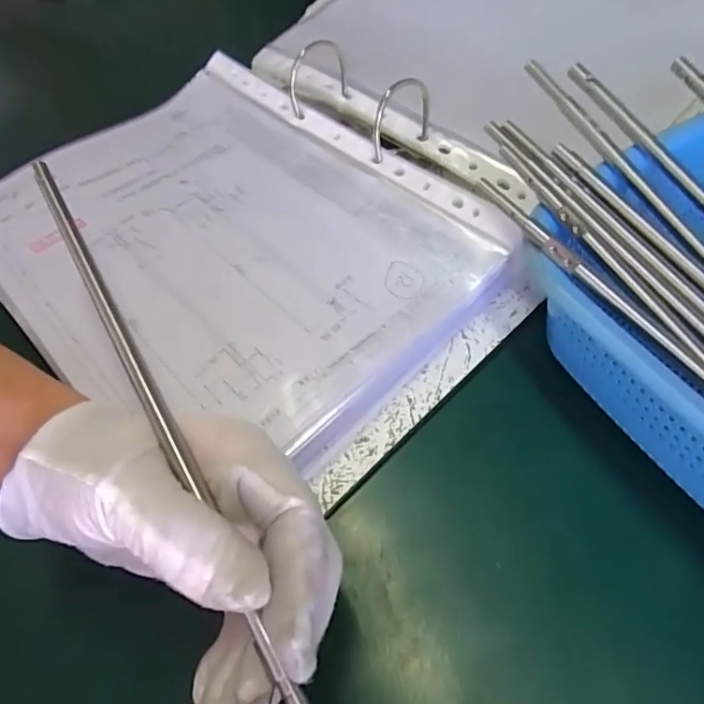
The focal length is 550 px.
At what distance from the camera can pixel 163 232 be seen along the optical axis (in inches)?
13.56

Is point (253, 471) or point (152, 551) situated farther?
point (253, 471)

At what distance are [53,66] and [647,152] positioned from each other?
0.879 meters

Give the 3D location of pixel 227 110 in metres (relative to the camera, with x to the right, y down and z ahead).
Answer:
(-0.095, -0.185, 0.408)

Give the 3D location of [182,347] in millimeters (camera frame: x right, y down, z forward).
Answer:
(-88, -3, 287)

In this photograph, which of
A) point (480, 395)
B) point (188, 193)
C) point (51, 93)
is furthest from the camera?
point (51, 93)

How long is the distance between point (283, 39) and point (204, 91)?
0.082 m

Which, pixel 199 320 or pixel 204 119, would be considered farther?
pixel 204 119

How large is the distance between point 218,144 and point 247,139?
0.021m

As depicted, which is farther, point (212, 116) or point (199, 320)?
point (212, 116)

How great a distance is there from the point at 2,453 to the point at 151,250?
0.148 m

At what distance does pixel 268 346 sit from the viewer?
0.285 meters

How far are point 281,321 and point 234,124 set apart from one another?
19.3 centimetres

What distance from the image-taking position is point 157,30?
700 mm

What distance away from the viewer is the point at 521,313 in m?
0.308

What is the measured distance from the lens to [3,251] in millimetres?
339

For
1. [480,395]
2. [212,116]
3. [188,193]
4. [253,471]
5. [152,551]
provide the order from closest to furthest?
[152,551] < [253,471] < [480,395] < [188,193] < [212,116]

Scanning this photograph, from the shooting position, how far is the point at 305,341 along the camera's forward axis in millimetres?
285

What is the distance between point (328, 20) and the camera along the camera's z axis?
46.8 centimetres

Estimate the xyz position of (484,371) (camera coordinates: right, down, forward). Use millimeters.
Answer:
(69, 9, 291)

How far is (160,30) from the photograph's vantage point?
700mm

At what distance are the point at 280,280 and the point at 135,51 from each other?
64.2 cm

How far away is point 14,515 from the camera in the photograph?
0.205 metres
